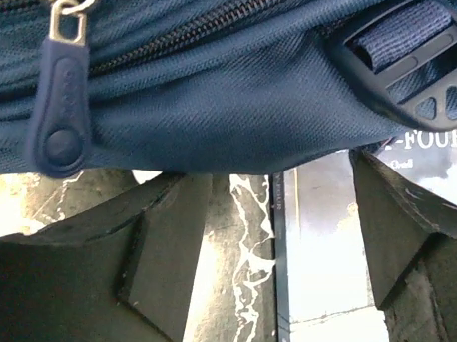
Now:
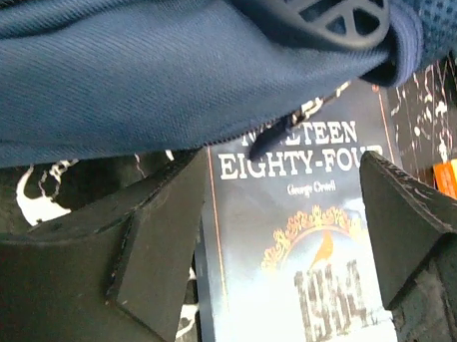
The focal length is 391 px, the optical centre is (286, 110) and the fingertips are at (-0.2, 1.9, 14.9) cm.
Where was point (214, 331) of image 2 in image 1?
[288, 285]
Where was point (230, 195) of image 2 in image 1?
[312, 171]
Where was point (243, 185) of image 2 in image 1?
[324, 161]
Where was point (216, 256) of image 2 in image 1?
[294, 223]
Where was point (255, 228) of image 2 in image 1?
[331, 200]
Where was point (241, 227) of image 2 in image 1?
[318, 199]
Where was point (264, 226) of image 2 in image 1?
[340, 198]
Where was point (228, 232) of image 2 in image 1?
[306, 203]
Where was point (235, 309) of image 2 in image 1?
[306, 265]
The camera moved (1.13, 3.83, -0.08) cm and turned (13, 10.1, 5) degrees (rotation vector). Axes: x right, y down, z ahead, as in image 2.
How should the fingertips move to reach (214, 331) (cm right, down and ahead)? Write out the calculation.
Match in image 1: (288, 285)
Lens distortion: small
With the camera's turn undone = (288, 285) rotated by (-13, -10.1, -5) degrees = (236, 411)
Disparity in y = 411 − 331 = 80 px
Pixels from centre = 411 − 110 = 301 px
Depth = (focal length × move down − pixels from centre × move ahead) / disparity = (391 × 3.83 − 301 × (-0.08)) / 80 = (1497.53 − (-24.08)) / 80 = 1521.61 / 80 = 19.0 cm
Right of the camera ≈ -3.6 cm
Down from the camera ≈ 10.9 cm
From the fingertips = (right, down, depth) − fingertips = (-3.6, 10.9, 19.0) − (-0.2, 1.9, 14.9) = (-3.4, 9.0, 4.1) cm
Between the fingers? no
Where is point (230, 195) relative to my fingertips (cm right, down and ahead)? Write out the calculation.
Match in image 1: (312, 171)
Lens distortion: small
With the camera's turn undone = (312, 171) rotated by (-13, -10.1, -5) degrees = (252, 268)
Disparity in y = 268 − 195 = 73 px
Pixels from centre = 268 − 110 = 158 px
Depth = (focal length × move down − pixels from centre × move ahead) / disparity = (391 × 3.83 − 158 × (-0.08)) / 73 = (1497.53 − (-12.64)) / 73 = 1510.17 / 73 = 20.7 cm
Right of the camera = (x − centre x) × depth / focal length = (230 − 286) × 20.7 / 391 = -3.0 cm
Down from the camera = (y − centre y) × depth / focal length = (195 − 110) × 20.7 / 391 = 4.5 cm
From the fingertips = (right, down, depth) − fingertips = (-3.0, 4.5, 20.7) − (-0.2, 1.9, 14.9) = (-2.8, 2.6, 5.8) cm
Between the fingers? no
